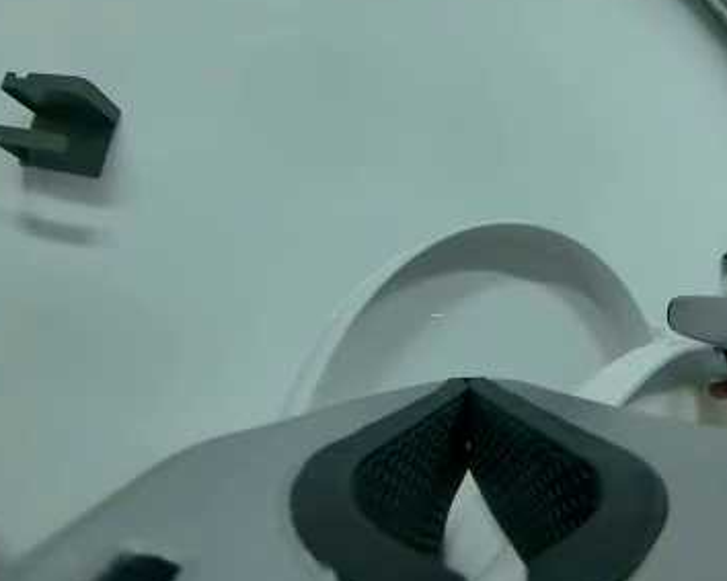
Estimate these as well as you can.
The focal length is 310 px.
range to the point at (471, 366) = 21.2 centimeters
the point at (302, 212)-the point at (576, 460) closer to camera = the point at (576, 460)
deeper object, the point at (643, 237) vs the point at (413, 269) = the point at (643, 237)
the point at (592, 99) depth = 46.7 centimeters
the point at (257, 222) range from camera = 40.9 centimeters
